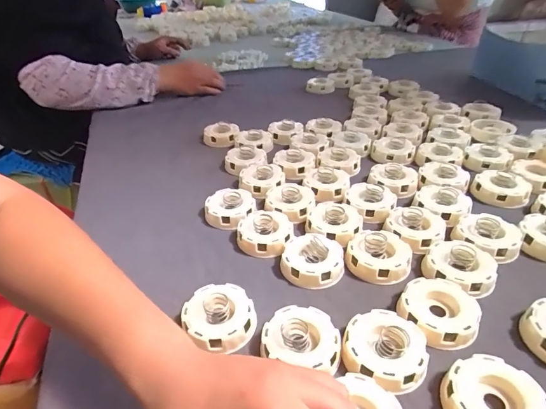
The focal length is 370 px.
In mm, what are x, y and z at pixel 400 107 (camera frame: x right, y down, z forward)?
(261, -198, 761)

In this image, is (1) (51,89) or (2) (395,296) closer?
(2) (395,296)

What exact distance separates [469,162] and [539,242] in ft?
0.633

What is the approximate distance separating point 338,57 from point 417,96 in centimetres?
39.5

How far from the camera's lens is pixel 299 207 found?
1.530 ft

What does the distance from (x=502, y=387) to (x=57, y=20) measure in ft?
3.674

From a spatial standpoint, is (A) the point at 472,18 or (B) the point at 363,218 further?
(A) the point at 472,18

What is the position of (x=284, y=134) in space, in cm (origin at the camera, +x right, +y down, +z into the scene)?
(2.0, -12.7, 66.4)

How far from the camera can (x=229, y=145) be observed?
25.68 inches

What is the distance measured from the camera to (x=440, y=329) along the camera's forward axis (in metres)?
0.315

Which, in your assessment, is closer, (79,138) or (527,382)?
(527,382)

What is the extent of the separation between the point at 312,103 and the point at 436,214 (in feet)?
1.801

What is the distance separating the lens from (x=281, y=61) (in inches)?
46.09

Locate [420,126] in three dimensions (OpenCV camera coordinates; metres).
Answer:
(0.273, -0.145, 0.692)

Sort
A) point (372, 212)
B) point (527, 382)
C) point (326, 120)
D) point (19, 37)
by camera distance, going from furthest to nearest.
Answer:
point (19, 37), point (326, 120), point (372, 212), point (527, 382)

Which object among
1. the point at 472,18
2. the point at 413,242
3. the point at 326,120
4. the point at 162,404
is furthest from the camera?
the point at 472,18

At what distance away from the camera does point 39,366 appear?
2.144 ft

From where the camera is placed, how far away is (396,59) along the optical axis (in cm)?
117.5

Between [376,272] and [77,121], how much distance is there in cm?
90.9

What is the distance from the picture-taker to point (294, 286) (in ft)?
1.265

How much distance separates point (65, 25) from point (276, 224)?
0.851 m

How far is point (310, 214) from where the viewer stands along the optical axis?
17.88 inches

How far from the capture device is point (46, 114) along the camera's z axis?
97.1cm
